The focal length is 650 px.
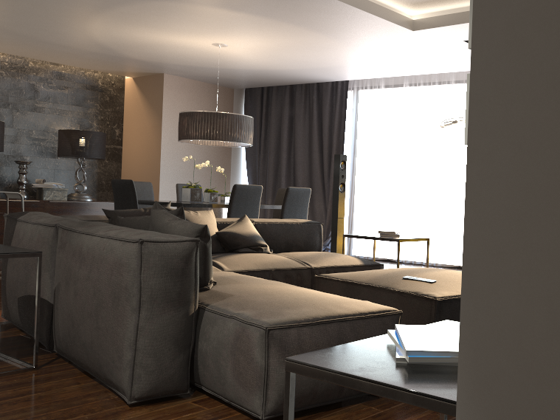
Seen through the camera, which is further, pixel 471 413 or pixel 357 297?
pixel 357 297

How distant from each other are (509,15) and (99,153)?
8.87 m

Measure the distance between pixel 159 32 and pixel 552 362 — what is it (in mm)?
6750

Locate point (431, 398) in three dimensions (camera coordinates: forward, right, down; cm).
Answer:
(103, 25, 31)

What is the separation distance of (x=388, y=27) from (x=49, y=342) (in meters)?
4.06

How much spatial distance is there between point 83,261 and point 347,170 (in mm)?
6575

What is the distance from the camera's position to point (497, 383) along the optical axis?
2.35 feet

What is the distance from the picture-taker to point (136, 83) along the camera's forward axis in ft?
32.2

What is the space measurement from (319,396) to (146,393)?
0.70m

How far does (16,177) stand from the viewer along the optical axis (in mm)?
9054

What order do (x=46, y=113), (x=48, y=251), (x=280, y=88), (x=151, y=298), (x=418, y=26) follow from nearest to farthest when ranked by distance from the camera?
(x=151, y=298)
(x=48, y=251)
(x=418, y=26)
(x=46, y=113)
(x=280, y=88)

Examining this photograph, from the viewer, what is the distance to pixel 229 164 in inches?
407

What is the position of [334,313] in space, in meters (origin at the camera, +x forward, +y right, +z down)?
(2.71, 0.23, 0.43)

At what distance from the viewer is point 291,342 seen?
99.7 inches

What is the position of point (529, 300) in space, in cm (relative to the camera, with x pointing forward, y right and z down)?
(68, 27, 10)

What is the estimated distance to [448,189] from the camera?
8.39 metres

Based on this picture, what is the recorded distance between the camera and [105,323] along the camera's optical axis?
2.87 m

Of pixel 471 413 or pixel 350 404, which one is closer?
pixel 471 413

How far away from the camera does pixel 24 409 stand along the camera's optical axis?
2.73m

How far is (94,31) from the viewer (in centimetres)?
712

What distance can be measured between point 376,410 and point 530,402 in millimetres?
2106

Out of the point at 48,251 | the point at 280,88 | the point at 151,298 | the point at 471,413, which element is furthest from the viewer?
the point at 280,88

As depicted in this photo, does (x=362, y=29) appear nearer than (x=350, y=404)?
No
